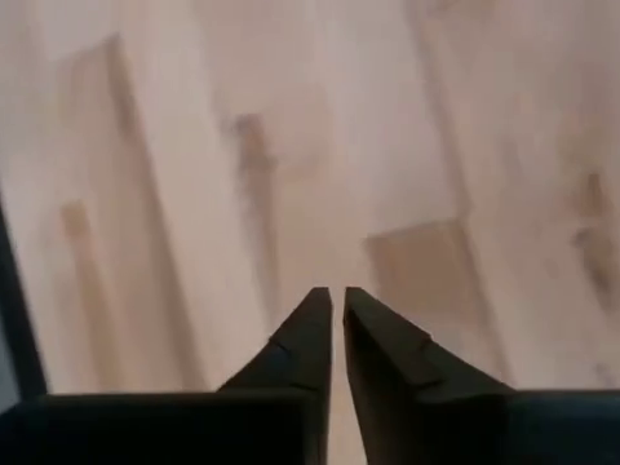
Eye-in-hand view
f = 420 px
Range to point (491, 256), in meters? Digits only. 0.159
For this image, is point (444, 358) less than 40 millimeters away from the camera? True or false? False
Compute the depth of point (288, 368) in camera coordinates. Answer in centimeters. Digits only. 6.5
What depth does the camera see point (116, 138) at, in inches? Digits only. 7.7
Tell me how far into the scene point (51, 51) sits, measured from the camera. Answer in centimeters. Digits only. 20.2
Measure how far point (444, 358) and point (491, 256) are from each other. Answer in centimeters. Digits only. 10.2
